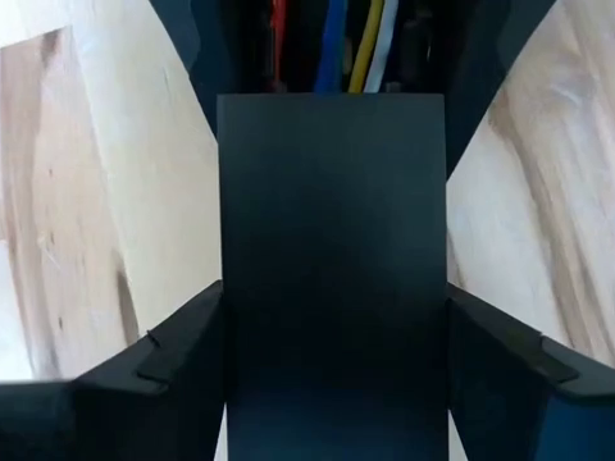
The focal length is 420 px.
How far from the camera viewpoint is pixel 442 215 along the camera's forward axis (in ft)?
0.30

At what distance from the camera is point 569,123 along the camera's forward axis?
0.449 ft

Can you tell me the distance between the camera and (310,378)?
0.09 metres

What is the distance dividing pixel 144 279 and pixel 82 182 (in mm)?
44

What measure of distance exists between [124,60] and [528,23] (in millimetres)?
134

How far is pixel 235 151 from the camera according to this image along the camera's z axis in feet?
0.29

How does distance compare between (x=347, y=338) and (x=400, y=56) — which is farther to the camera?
(x=400, y=56)

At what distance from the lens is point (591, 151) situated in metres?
0.14

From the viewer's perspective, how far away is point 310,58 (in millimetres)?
115

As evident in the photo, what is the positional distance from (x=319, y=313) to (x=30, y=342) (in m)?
0.12

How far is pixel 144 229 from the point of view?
149 millimetres

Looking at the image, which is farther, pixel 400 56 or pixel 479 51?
pixel 400 56

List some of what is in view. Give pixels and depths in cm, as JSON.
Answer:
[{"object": "flat black cover", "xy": [332, 256], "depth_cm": 8.9}]

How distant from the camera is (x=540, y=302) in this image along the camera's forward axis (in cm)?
13.4

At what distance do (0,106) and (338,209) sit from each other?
0.15 metres

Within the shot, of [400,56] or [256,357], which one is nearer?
[256,357]

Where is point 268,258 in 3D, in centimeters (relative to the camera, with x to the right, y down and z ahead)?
(-0.8, 0.6, 8.9)

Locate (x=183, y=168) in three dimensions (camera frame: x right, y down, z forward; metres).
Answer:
(-0.044, -0.022, 0.149)
